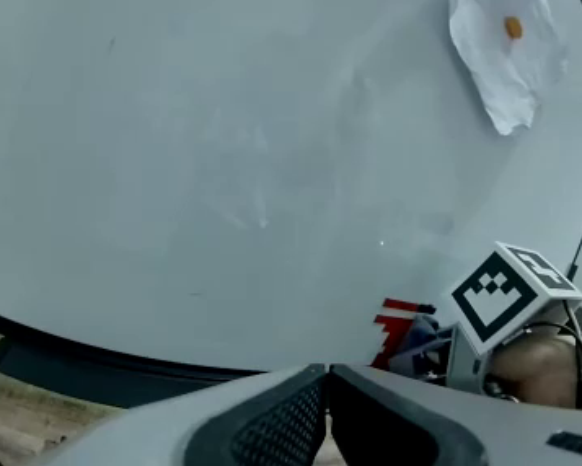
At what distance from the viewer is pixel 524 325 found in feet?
0.363

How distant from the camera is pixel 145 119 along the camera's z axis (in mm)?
143

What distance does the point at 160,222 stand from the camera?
0.164 metres

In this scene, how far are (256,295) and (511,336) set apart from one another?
0.192 metres

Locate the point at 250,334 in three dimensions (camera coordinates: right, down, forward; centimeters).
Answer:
(-3.8, 9.1, 21.0)

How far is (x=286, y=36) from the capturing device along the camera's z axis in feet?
0.486

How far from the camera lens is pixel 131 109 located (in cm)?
13.9

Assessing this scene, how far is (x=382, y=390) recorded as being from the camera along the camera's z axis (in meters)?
0.073

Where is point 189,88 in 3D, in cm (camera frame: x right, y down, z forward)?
(-6.7, -9.3, 14.5)

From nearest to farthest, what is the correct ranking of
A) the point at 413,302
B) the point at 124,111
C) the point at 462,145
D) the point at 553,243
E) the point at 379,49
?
1. the point at 124,111
2. the point at 379,49
3. the point at 462,145
4. the point at 413,302
5. the point at 553,243

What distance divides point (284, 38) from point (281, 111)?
5.3 cm

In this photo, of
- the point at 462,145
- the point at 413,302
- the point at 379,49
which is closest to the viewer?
the point at 379,49

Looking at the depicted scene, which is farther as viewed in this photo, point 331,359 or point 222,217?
point 331,359

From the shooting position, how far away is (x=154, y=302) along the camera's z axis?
0.178 metres

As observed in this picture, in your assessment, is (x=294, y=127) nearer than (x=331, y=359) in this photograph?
Yes

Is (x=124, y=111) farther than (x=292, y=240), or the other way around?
(x=292, y=240)

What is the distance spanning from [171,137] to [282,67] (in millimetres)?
88

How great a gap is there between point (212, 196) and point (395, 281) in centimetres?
19.3

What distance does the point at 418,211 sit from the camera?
22.0 cm

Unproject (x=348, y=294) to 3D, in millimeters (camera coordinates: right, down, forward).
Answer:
(54, 59, 226)

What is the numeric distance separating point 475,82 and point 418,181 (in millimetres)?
128

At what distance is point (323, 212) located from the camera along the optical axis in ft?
0.640

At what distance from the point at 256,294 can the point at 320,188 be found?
0.100 meters
